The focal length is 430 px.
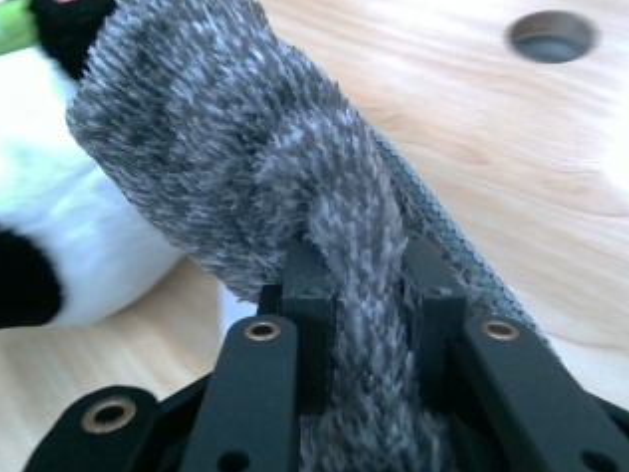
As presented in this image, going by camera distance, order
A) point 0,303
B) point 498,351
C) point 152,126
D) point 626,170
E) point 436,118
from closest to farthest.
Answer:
point 498,351, point 152,126, point 0,303, point 626,170, point 436,118

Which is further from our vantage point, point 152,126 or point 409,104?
point 409,104

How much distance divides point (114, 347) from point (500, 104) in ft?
0.79

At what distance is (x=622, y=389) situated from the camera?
0.16m

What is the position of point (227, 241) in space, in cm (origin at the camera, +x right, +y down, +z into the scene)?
(-2.3, 0.2, 11.5)

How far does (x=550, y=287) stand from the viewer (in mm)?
185

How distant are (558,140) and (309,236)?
0.19 m

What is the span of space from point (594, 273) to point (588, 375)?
45 mm

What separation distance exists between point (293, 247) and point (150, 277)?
12.8 centimetres

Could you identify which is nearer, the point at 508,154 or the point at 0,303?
the point at 0,303

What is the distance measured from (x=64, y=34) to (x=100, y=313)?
0.379 feet

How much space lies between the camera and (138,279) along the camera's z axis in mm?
194

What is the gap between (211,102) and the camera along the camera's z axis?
9.9 cm

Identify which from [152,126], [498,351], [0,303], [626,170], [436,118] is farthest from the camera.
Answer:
[436,118]

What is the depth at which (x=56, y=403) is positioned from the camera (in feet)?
0.67

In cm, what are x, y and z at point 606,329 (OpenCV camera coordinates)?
(11.8, 3.8, 17.2)

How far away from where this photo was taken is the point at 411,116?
0.25 m

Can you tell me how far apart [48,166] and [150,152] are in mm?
71

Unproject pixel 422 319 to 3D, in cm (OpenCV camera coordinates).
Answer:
(1.9, 1.4, 7.4)

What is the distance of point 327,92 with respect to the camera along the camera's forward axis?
3.72 inches

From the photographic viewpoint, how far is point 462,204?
0.21 meters

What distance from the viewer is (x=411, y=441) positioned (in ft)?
0.24

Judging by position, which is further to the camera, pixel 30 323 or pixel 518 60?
pixel 518 60
